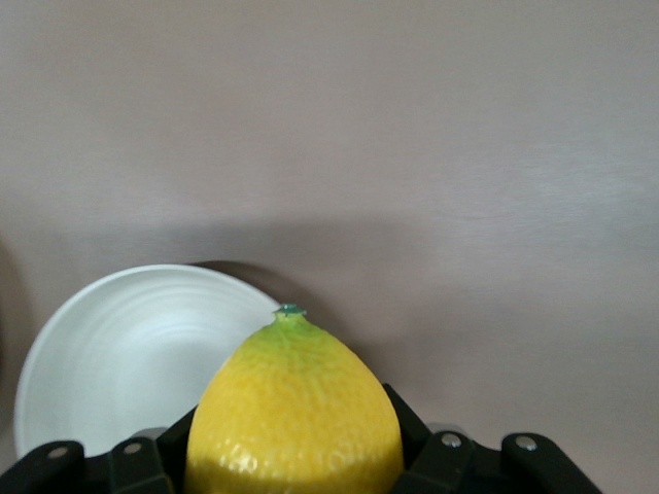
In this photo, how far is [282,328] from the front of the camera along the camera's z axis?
125 mm

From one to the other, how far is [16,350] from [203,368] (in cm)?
13.3

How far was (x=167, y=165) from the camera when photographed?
0.759 ft

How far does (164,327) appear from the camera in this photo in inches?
9.20

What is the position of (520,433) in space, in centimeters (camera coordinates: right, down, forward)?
(5.3, 5.2, 11.1)

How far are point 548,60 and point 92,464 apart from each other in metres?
0.248

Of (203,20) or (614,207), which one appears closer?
(614,207)

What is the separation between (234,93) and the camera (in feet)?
0.730

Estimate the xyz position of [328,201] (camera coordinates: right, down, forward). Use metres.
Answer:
(-0.002, -0.026, 0.220)

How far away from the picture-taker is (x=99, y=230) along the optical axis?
0.792ft

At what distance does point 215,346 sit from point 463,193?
0.534 feet

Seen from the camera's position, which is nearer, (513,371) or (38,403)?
(513,371)

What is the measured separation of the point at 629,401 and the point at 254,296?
8.02 inches

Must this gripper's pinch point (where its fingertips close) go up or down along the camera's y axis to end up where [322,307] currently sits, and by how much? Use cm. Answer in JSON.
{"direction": "up", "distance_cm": 2.7}

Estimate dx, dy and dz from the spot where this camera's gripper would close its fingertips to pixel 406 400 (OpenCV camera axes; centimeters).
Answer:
(5.3, 2.6, 6.0)

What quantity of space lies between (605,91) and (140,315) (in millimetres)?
277

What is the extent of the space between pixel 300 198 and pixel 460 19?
12.5 cm

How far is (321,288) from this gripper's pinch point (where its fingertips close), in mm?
71

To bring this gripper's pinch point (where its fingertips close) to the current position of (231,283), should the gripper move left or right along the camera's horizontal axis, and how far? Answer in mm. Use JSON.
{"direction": "left", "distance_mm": 43}

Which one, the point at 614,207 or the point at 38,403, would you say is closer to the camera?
the point at 614,207

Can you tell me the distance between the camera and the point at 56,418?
0.772 feet

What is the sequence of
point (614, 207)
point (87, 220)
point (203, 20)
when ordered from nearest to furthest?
point (614, 207) → point (203, 20) → point (87, 220)

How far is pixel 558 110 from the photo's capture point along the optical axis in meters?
0.200

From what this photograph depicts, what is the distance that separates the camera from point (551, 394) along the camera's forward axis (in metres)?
0.210

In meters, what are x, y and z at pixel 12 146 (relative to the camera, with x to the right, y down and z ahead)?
(-0.200, -0.064, 0.248)

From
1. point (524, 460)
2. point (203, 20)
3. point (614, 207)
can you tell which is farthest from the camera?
point (203, 20)

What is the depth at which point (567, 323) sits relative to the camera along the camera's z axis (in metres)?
0.207
